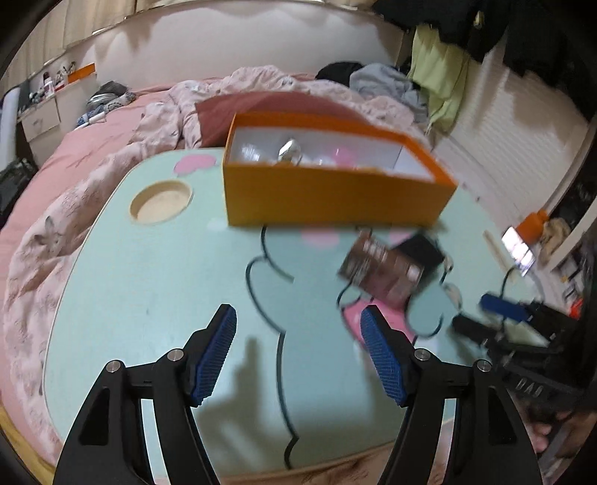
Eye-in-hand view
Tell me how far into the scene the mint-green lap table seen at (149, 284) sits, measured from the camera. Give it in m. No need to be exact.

0.16 m

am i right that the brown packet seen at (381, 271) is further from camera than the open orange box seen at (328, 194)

no

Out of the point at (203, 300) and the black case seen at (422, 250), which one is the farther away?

the black case seen at (422, 250)

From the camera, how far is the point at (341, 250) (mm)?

205 mm

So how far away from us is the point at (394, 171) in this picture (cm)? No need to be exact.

32 cm

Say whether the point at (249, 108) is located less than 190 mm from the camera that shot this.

no

